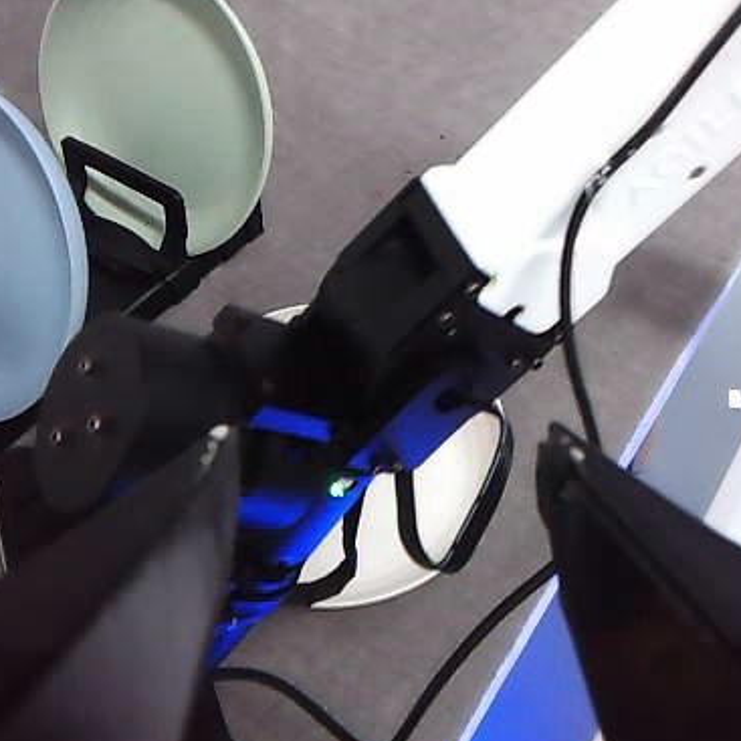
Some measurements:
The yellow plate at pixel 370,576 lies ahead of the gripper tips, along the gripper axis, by 0.285 m.
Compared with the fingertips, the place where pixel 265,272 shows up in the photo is higher.
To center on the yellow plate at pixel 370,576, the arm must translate left.
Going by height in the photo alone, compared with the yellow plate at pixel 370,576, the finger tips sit higher.
